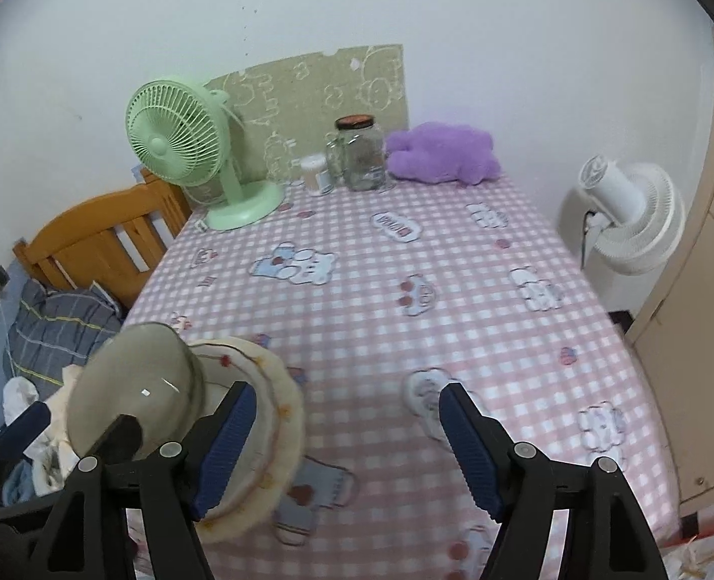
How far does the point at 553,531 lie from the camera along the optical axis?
0.157 meters

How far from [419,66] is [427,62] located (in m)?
0.020

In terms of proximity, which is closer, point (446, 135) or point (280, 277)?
point (280, 277)

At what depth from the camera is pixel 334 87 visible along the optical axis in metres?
0.527

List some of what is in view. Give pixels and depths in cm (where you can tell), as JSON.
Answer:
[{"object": "bowl", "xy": [133, 385], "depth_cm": 16.6}, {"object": "white fan", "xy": [631, 209]}]

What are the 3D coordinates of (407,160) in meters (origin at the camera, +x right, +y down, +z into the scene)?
(0.098, -0.249, 0.556)

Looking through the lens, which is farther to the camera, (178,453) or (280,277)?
(280,277)

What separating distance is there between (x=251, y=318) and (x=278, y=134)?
0.434m

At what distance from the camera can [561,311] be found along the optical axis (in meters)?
0.321

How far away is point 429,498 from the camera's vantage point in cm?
20.6

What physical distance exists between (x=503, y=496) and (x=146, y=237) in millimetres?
943

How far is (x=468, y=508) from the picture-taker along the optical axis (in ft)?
0.635

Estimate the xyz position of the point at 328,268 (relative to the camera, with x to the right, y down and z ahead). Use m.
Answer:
(-0.039, -0.030, 0.425)

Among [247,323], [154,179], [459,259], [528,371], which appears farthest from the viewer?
[154,179]

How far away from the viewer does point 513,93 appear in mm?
509

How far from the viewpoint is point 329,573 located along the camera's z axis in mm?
166

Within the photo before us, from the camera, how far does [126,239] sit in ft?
2.422

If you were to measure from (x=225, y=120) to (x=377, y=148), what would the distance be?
275 mm
